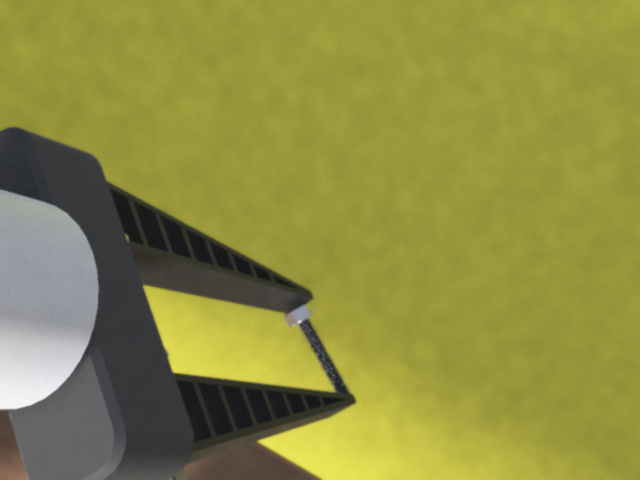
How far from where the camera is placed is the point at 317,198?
1.643 meters

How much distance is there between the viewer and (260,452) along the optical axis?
2.443ft

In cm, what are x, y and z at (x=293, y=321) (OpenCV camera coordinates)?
(-0.9, 2.9, 38.7)

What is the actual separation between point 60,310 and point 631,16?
1.571 metres

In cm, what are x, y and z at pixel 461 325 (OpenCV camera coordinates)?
(20.9, 12.6, 160.5)

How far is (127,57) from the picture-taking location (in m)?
1.689

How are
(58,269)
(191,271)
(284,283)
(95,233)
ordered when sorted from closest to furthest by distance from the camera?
(58,269), (95,233), (191,271), (284,283)

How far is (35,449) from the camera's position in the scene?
251 millimetres

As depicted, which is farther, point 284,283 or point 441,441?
point 441,441

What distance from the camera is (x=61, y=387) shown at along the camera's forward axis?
251mm

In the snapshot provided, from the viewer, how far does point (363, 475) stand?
1.577 m

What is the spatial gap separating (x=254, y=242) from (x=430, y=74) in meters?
0.372

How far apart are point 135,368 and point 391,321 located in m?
1.364

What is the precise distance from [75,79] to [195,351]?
0.463 metres

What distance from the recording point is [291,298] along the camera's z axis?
1.262 feet

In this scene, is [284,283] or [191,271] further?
[284,283]

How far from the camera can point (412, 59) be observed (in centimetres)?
167.2

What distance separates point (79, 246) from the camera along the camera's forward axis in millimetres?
246

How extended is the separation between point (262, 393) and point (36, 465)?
8.7cm

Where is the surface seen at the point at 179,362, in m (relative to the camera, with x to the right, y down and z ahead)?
(-0.208, 0.181, 1.612)

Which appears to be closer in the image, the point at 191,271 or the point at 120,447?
the point at 120,447

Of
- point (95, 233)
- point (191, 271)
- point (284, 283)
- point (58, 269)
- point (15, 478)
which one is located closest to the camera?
point (58, 269)

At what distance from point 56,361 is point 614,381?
4.728 ft
